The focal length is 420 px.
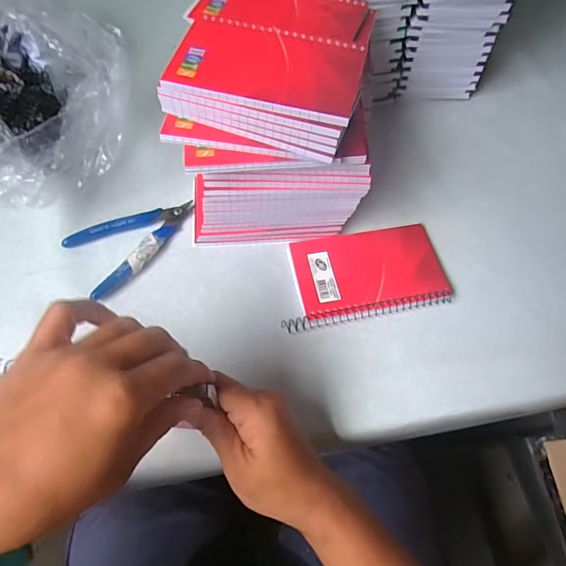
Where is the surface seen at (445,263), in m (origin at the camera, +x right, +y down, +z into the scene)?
(0.151, -0.018, 0.388)

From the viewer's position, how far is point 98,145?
394mm

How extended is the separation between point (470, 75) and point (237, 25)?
0.949ft

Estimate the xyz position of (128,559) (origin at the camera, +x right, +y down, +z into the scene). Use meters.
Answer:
(-0.146, 0.261, 0.394)

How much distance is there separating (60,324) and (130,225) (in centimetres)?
19.1

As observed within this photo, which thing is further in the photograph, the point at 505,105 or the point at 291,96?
the point at 505,105

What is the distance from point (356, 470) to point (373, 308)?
19.8 centimetres

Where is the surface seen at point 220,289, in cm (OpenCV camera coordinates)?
(-5.6, 0.6, 37.0)

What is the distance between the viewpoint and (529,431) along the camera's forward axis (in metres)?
0.76

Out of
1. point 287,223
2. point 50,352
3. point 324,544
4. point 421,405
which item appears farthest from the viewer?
point 287,223

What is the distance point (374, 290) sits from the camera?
0.37m

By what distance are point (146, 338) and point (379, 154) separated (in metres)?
0.32

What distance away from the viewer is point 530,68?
0.52 m

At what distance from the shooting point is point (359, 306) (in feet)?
1.18

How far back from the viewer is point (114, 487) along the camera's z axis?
0.20 meters

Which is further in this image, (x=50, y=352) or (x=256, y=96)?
(x=256, y=96)

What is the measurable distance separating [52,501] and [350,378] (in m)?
0.22

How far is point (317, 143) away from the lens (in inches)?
11.26

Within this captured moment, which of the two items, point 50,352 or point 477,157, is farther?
point 477,157

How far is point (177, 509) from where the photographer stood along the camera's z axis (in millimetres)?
425

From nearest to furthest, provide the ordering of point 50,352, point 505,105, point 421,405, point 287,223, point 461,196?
point 50,352
point 421,405
point 287,223
point 461,196
point 505,105

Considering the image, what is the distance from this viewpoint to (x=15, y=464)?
6.58 inches

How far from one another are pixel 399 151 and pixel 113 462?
1.285 feet
